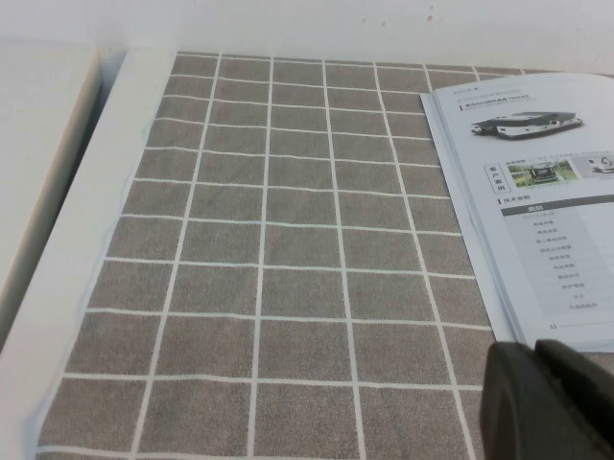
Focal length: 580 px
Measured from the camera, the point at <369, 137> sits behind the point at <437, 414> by 18.8 centimetres.
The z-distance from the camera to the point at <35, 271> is 33.0 centimetres.
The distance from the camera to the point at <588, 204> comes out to 38.7 centimetres.
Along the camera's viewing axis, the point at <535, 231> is 37.8 centimetres out.
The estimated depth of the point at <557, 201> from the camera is 39.5 centimetres.
